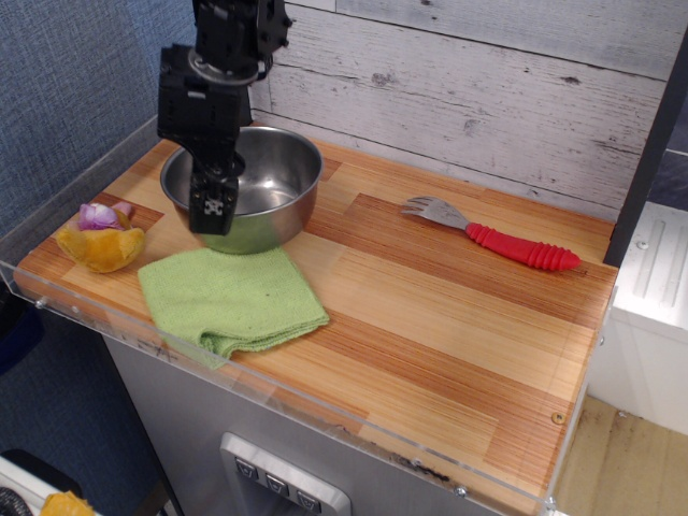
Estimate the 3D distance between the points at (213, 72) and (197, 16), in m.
0.032
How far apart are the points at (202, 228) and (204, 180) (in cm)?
4.5
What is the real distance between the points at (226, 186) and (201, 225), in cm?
4.4
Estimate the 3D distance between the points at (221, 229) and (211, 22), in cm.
13.2
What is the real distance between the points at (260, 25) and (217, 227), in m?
0.137
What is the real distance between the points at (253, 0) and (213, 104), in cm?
6.2
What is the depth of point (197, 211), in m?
0.402
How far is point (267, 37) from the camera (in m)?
0.358
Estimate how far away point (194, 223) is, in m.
0.412
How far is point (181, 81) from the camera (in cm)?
36.6
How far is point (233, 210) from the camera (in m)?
0.406
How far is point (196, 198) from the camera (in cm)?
39.4
